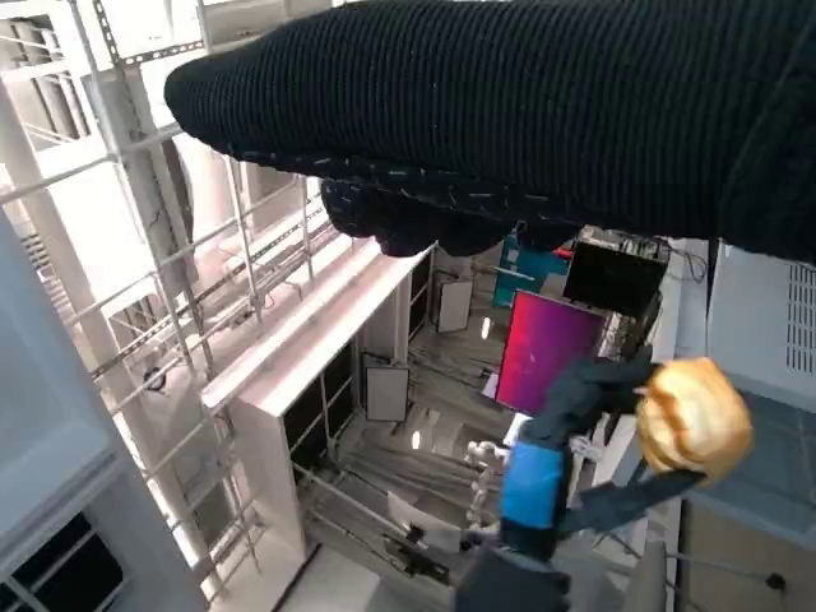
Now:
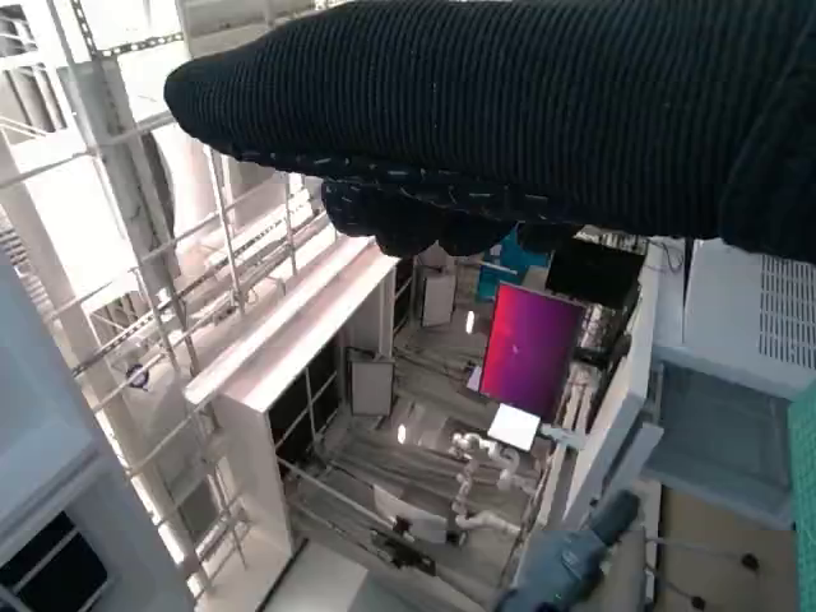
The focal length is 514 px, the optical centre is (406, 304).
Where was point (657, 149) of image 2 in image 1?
on the gripper
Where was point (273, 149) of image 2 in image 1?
on the gripper
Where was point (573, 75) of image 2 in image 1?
on the gripper
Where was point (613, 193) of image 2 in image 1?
on the gripper
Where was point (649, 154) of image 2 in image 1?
on the gripper
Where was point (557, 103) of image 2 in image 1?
on the gripper
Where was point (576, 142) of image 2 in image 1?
on the gripper
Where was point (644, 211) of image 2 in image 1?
on the gripper
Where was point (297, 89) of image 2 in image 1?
on the gripper
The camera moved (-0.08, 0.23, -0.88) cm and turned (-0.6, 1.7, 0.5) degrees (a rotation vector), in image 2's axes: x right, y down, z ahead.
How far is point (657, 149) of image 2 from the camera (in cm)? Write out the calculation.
Match in image 1: it moves with the camera, so can't triangulate
Depth ~ 5.7 cm
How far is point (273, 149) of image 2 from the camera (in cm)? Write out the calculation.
Match in image 1: it moves with the camera, so can't triangulate
Depth ~ 7.7 cm
